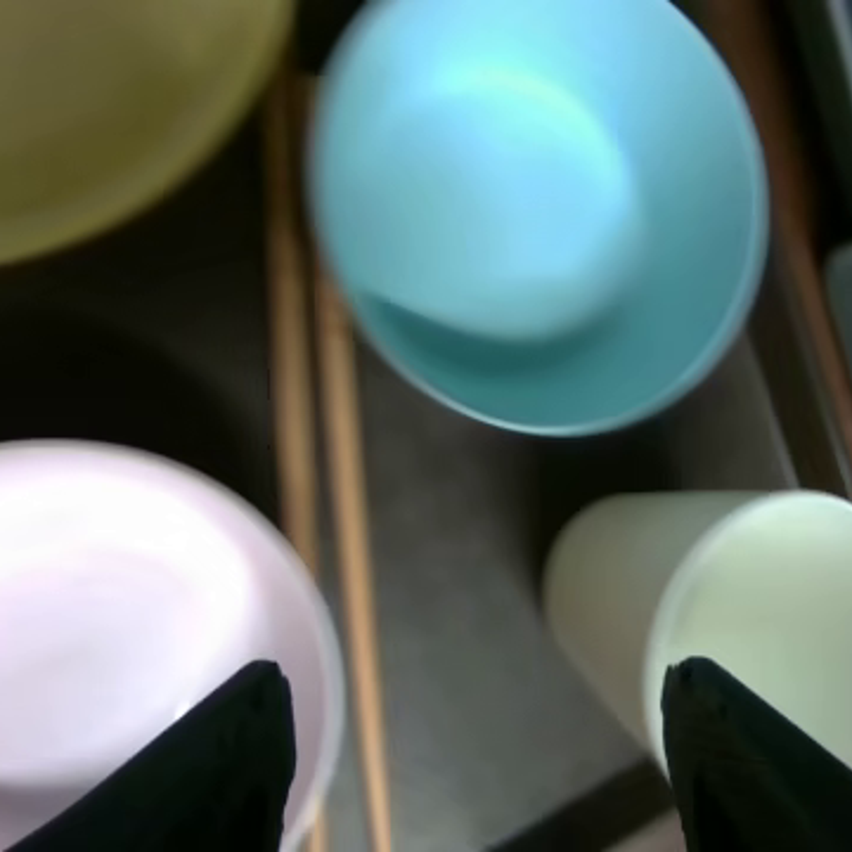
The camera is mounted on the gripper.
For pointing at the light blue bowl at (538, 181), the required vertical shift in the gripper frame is up.
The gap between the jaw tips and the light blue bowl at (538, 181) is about 179 mm.
